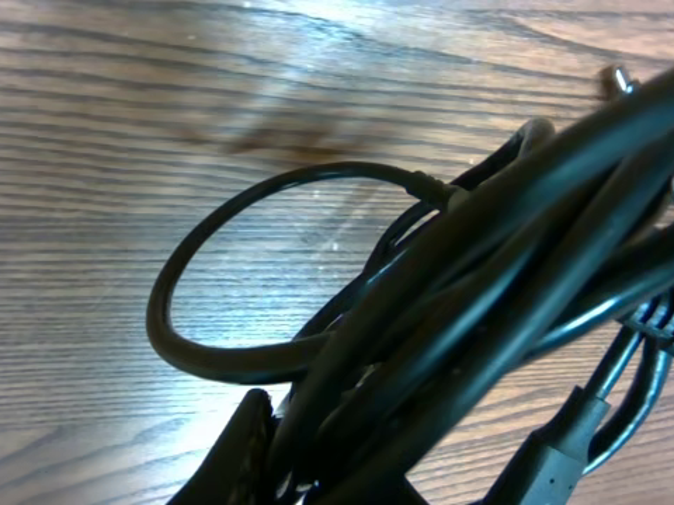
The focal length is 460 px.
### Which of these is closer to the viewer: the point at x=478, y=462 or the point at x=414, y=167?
the point at x=414, y=167

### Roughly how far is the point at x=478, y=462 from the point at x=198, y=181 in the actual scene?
0.206 metres

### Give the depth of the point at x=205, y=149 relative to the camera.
0.150 metres

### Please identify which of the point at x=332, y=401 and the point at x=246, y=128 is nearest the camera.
the point at x=332, y=401

